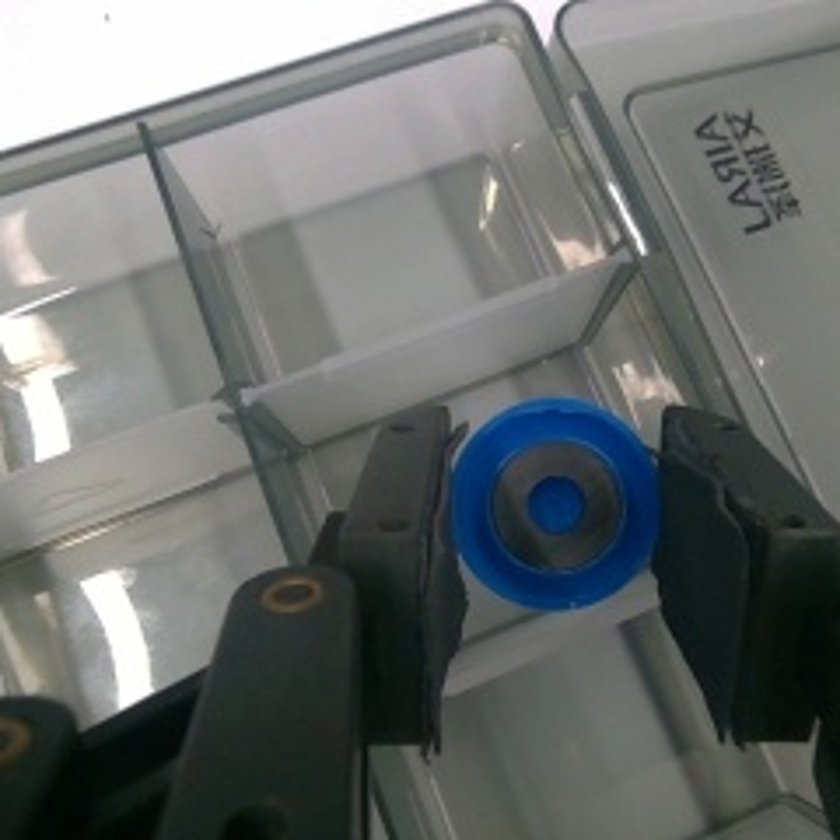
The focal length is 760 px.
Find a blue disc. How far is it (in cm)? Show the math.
Pixel: (554, 463)
Opposite edges: (554, 400), (554, 607)
Apparent size = 607 - 400 = 207 px
Actual size ≈ 2.4 cm
Distance from the camera = focal length × actual size / apparent size = 760 × 2.4 / 207 = 8.8 cm
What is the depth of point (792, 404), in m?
0.15
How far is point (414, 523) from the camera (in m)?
0.07
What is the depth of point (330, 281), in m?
0.16
